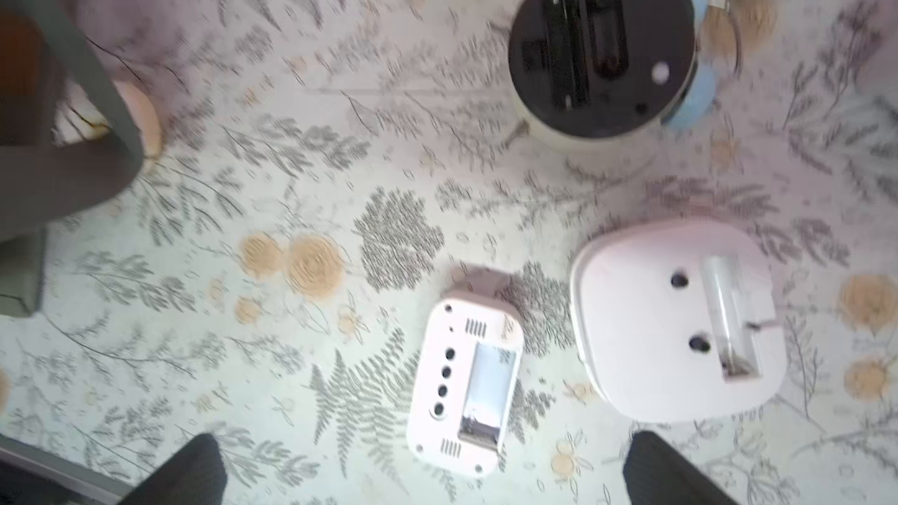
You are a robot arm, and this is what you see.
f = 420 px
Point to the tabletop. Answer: (x=287, y=218)
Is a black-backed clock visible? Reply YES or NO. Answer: YES
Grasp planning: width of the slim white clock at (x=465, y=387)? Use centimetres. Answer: 5.7 centimeters
